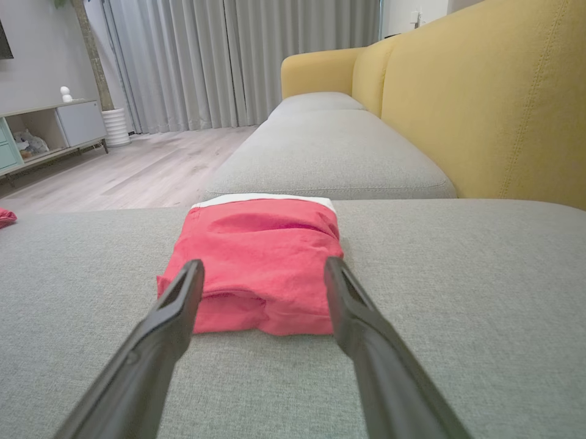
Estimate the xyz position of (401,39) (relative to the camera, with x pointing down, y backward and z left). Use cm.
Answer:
(-76.2, -137.9, -45.6)

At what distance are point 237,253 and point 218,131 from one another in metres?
3.547

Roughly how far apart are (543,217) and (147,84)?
4114 mm

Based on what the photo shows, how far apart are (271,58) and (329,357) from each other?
3731 millimetres

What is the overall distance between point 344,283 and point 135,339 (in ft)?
0.202

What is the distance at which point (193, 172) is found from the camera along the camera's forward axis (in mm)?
2026

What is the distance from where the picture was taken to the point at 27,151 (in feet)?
6.949

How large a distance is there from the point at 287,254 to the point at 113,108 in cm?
365.4

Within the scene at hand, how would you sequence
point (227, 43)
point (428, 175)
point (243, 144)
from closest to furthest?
point (428, 175), point (243, 144), point (227, 43)

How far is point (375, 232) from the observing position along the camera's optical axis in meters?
0.349

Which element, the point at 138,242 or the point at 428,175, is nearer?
the point at 138,242

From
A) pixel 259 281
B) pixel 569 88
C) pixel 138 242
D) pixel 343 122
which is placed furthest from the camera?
pixel 343 122

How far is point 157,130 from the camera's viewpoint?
12.372ft

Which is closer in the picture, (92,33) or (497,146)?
(497,146)

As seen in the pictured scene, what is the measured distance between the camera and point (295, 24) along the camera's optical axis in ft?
10.790

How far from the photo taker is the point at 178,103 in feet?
11.936

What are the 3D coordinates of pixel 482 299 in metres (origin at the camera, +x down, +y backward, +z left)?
(0.064, -0.248, -0.149)

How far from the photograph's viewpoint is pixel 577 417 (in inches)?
6.52

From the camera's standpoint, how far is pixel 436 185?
63.8 centimetres

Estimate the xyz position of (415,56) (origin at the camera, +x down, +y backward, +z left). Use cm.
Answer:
(-52.7, -105.3, -39.5)

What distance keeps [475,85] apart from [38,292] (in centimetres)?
79.2

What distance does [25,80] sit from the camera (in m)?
2.272
